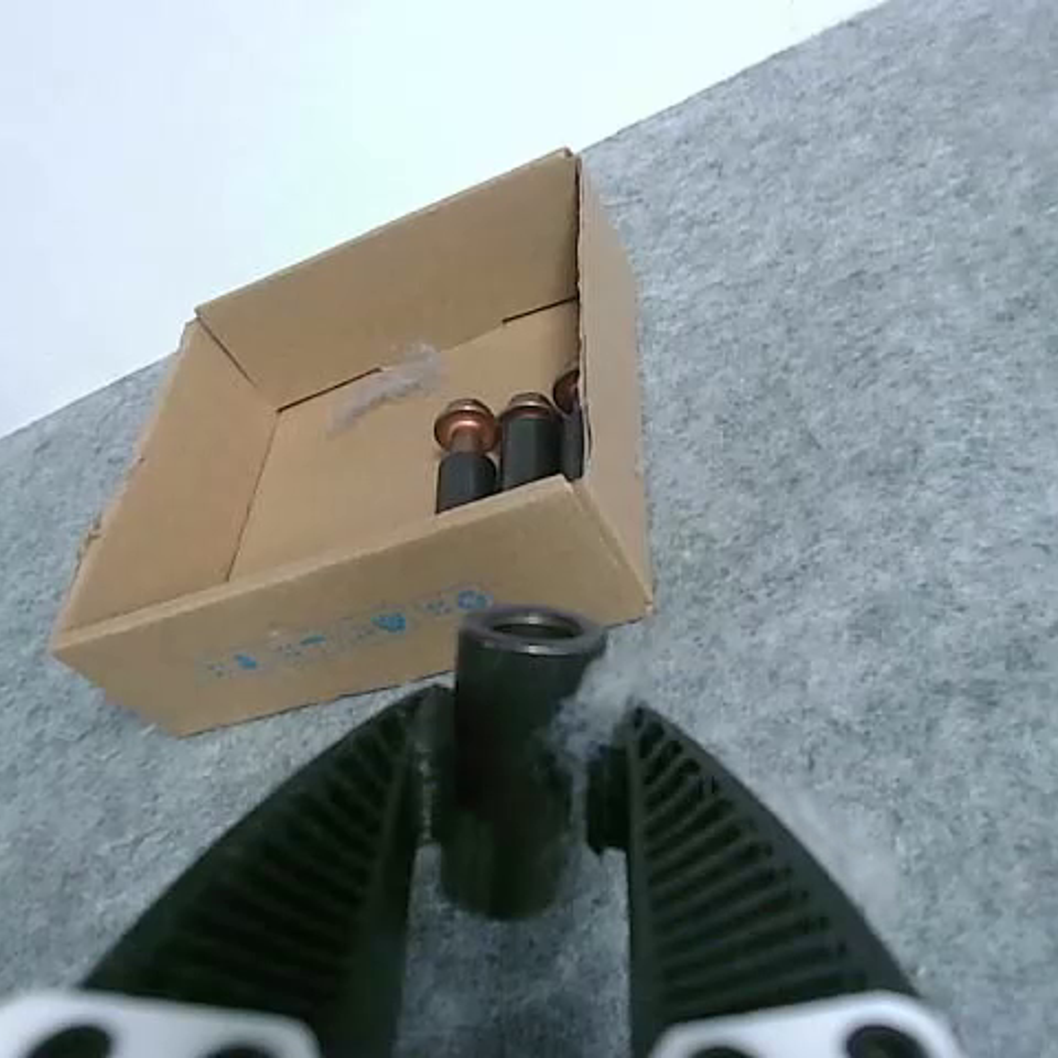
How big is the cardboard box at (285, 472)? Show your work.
Real span: about 15.8 cm
Edges: (95, 525), (637, 374)
Apparent span = sqrt((637 - 95)^2 + (525 - 374)^2) = 563 px
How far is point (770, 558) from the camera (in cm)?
23.0
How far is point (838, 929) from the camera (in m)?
0.089
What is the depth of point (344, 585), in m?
0.232
